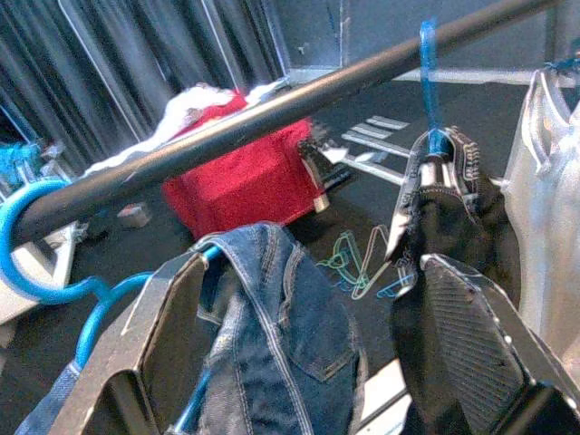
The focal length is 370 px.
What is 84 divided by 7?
12
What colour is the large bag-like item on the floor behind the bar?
The large bag-like item is red.
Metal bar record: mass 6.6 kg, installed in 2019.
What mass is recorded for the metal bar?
6.6 kg
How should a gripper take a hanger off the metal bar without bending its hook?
Lift the hook up and clear of the bar before pulling away.
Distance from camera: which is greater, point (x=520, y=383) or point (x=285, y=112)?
point (x=285, y=112)
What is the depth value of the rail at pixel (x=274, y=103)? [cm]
20.2
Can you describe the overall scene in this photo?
A metal bar crosses the view with garments hanging from it, including a denim one, and gripper jaws reach in from the bottom. Behind it, a red bag-like item, some pale fabric and a few loose hangers lie on a dark floor. Long grey-blue curtains hang in the background.
